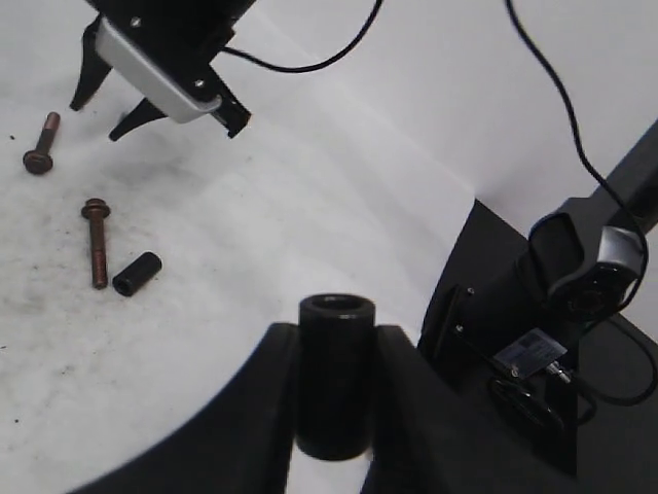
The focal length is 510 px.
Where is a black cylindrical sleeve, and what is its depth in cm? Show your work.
Location: (336, 382)
Edges: (334, 460), (338, 294)
Apparent size = sqrt((338 - 334)^2 + (460 - 294)^2) = 166 px
Real size: about 3.6 cm
Distance from the camera = focal length * real size / apparent size = 510 * 3.6 / 166 = 11.1 cm
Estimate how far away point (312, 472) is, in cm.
34.7
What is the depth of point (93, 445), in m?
0.29
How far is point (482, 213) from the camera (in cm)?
74.4
